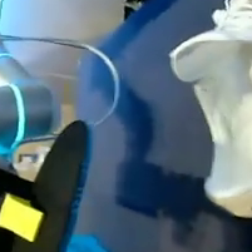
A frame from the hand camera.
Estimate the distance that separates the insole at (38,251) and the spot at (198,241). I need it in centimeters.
Roughly 29 centimeters in a straight line.
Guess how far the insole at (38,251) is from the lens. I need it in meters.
It's 0.15 meters away.
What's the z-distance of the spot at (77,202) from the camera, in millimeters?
Maybe 144 millimeters.
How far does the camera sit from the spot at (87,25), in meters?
Estimated at 2.25 meters.
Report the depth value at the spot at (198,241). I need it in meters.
That's 0.37 meters.
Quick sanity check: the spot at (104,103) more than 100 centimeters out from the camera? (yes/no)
no
